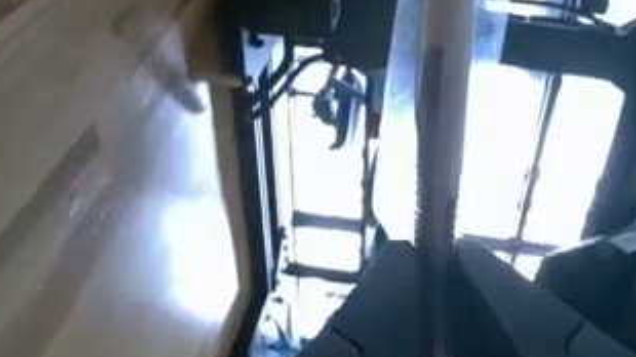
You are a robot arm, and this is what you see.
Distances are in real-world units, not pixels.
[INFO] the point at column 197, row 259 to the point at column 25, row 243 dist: 0.269 m
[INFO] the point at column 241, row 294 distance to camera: 0.772 m
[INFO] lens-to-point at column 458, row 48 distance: 0.090 m
